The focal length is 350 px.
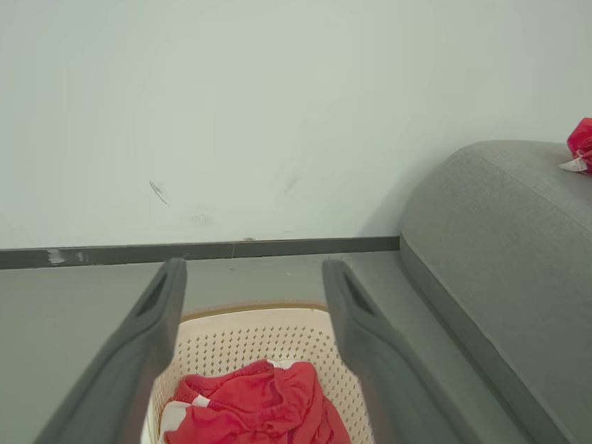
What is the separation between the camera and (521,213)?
0.54m

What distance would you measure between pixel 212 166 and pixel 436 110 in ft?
1.41

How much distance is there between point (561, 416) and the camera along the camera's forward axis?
1.574 ft

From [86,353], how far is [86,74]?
16.75 inches

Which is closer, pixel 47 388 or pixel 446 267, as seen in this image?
pixel 47 388

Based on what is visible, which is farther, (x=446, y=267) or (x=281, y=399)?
(x=446, y=267)

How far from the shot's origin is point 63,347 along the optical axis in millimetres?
513

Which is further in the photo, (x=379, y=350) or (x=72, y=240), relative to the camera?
(x=72, y=240)

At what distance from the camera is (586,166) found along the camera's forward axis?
545 mm

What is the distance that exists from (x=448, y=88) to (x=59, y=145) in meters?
0.67

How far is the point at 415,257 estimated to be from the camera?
2.427ft

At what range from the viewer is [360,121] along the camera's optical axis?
0.64 metres

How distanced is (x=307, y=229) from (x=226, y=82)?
375 mm

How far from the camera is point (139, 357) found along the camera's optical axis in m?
0.07

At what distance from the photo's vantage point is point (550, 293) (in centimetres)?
49.3

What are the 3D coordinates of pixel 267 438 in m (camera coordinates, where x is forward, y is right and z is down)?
(0.455, -0.038, 0.289)

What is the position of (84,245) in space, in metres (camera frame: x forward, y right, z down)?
(0.627, -0.408, 0.045)

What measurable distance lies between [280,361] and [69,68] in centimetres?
53.2

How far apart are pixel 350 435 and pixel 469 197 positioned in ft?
1.39

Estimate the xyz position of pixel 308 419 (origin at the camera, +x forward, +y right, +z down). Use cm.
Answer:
(49.2, 1.8, 28.0)

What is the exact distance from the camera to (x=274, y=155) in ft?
2.08

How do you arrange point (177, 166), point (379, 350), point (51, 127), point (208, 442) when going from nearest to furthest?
1. point (379, 350)
2. point (208, 442)
3. point (51, 127)
4. point (177, 166)

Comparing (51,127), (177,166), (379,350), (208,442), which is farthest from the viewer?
(177,166)
